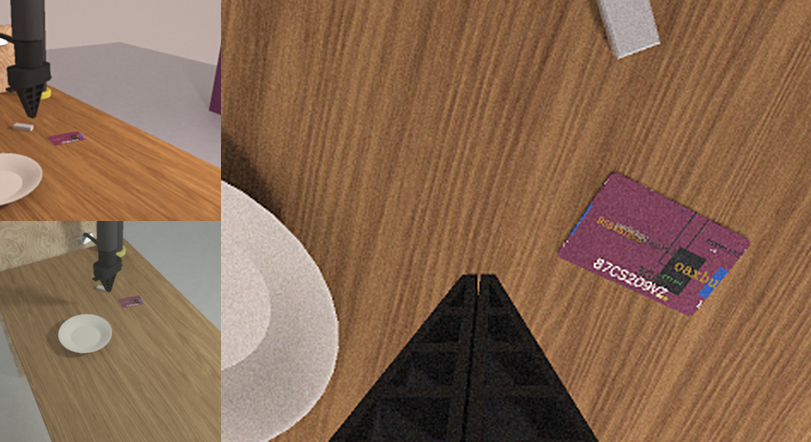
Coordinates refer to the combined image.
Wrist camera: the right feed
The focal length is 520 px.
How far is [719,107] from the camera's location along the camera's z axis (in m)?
0.233

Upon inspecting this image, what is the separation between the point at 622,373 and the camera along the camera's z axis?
1.022 feet

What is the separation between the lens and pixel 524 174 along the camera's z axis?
0.246 metres

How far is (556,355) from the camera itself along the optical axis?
0.303 m

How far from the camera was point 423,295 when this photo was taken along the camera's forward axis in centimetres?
27.9

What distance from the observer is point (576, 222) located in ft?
0.854

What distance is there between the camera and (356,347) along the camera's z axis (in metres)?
0.294

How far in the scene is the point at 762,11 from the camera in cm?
21.1
